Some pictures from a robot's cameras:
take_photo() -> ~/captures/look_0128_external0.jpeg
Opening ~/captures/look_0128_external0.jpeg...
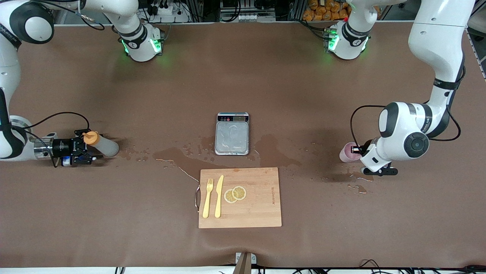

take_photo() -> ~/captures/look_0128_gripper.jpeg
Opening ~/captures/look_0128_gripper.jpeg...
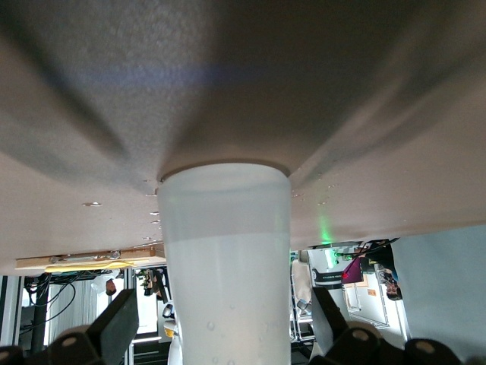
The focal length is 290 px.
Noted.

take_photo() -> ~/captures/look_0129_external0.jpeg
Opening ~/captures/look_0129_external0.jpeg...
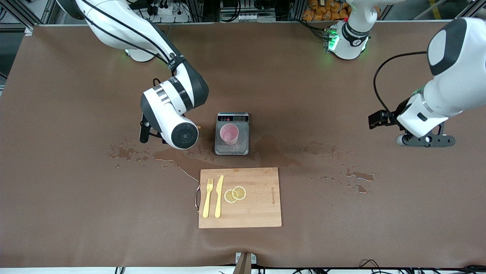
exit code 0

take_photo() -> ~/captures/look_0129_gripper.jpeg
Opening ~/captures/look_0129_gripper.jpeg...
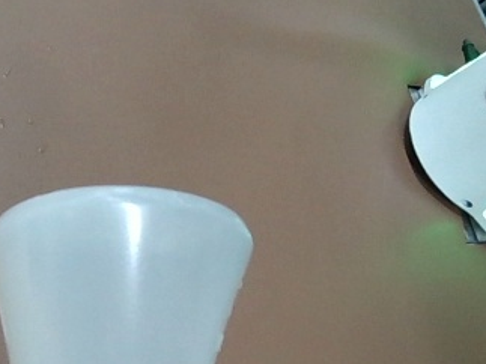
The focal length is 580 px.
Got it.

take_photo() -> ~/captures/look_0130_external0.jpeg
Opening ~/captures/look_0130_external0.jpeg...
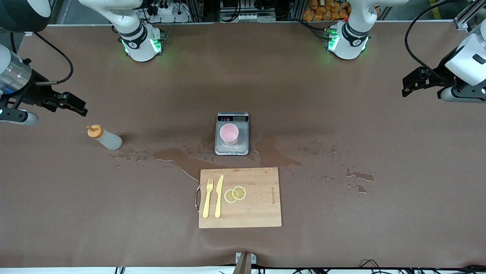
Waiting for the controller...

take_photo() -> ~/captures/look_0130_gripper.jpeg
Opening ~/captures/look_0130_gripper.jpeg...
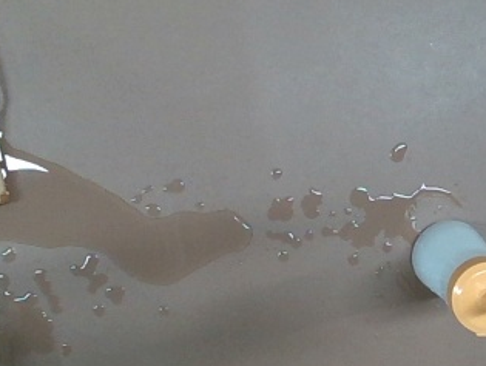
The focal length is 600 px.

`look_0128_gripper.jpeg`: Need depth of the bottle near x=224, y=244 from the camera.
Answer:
approximately 12.9 centimetres
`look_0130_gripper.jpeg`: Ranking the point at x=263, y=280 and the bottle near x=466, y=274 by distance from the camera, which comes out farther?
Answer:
the point at x=263, y=280
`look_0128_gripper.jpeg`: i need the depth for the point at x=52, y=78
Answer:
approximately 6.6 centimetres
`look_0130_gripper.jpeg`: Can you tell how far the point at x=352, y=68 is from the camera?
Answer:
approximately 55.2 centimetres
